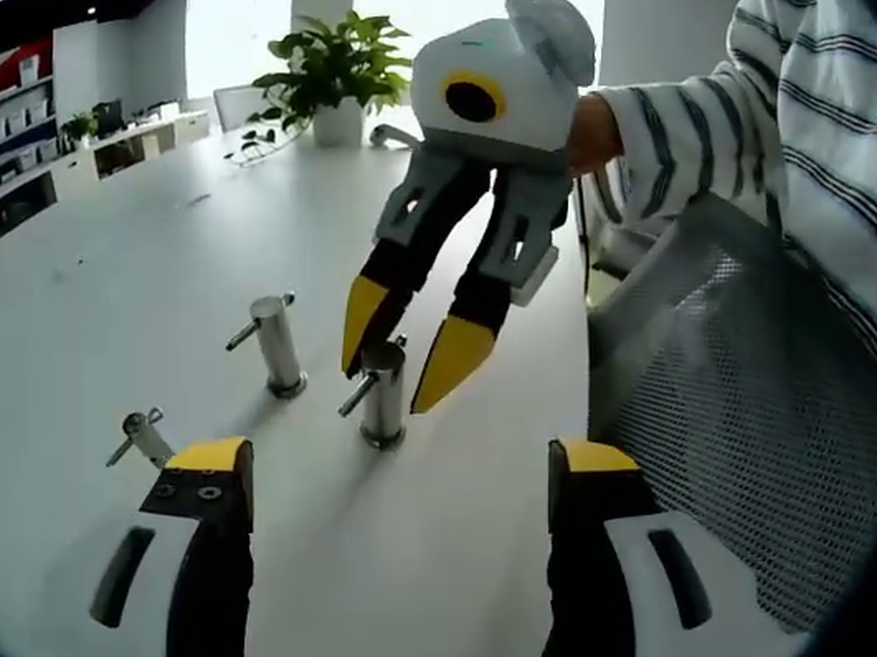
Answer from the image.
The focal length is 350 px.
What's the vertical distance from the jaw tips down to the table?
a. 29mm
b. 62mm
b
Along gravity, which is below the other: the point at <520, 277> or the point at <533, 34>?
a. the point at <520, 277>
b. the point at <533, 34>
a
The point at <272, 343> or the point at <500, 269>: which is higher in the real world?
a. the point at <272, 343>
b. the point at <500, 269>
b
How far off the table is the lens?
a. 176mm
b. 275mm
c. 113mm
a
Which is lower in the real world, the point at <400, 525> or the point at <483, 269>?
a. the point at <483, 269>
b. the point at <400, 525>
b
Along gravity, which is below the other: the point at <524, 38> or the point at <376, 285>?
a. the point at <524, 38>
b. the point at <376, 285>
b
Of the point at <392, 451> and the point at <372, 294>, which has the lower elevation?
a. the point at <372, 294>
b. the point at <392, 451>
b
